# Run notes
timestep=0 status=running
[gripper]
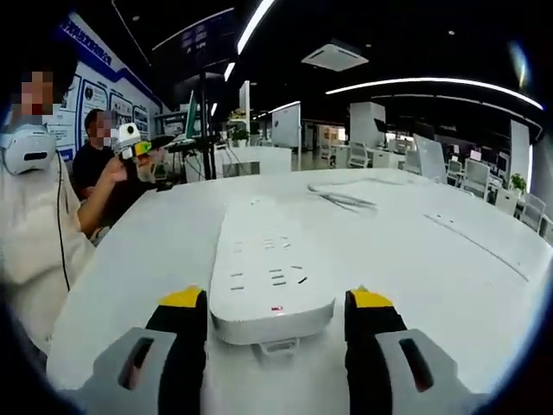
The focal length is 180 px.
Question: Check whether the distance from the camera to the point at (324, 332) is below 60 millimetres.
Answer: no

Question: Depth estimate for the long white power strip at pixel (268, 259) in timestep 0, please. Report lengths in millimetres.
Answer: 121 millimetres

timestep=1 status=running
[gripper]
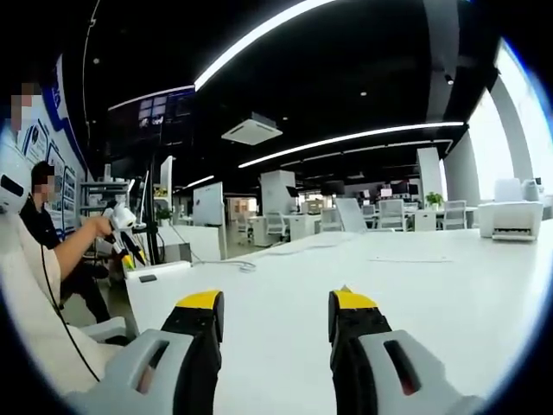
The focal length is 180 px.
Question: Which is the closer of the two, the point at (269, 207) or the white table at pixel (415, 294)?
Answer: the white table at pixel (415, 294)

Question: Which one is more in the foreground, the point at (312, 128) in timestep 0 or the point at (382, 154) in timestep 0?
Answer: the point at (382, 154) in timestep 0

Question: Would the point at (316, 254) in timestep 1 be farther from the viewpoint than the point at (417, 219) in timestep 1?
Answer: no

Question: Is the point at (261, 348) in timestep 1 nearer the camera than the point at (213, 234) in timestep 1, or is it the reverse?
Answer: the point at (261, 348) in timestep 1

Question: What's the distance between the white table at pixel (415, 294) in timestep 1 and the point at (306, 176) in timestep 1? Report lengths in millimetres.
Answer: 5055 millimetres

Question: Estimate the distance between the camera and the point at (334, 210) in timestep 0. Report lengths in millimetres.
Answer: 309 millimetres

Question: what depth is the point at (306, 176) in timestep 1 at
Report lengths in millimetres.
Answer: 5132 millimetres

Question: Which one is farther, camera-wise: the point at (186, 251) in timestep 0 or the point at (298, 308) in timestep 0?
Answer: the point at (186, 251) in timestep 0

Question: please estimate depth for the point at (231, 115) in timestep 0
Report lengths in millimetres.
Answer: 3134 millimetres

